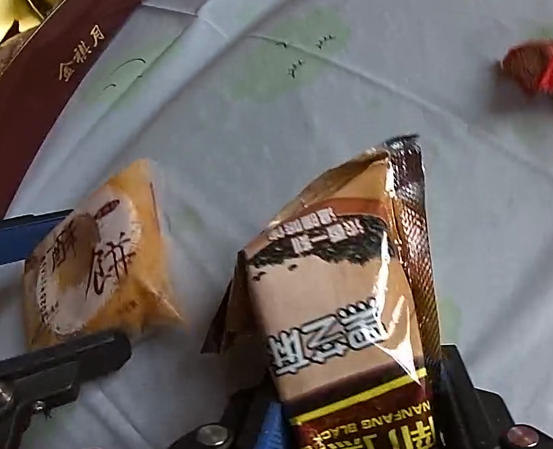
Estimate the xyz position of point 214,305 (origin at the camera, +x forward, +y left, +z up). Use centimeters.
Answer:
(14.3, 2.2, -2.8)

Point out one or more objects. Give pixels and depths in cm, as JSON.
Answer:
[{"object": "brown sachet", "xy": [348, 317], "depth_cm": 9.0}]

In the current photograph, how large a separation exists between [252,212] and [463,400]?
100mm

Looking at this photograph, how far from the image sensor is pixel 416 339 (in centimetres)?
9.0

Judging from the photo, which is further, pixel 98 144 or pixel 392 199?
pixel 98 144

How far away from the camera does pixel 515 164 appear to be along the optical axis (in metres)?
0.14

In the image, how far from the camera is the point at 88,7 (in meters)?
0.22

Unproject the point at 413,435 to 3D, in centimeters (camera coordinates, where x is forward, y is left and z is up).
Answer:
(7.9, -2.8, -4.6)

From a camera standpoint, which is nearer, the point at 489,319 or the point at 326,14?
the point at 489,319

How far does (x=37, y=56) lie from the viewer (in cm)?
19.6

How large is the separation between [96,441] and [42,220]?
0.297 feet

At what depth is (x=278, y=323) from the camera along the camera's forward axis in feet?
0.30

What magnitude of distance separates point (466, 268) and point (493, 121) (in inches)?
2.53

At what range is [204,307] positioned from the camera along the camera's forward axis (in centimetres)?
14.4

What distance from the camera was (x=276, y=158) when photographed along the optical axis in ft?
0.53

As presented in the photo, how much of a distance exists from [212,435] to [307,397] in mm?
23

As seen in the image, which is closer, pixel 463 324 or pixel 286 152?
pixel 463 324

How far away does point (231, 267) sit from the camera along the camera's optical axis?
5.80 inches
